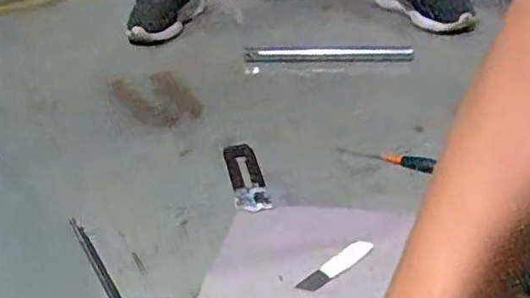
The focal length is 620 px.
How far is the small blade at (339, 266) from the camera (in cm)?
66.6
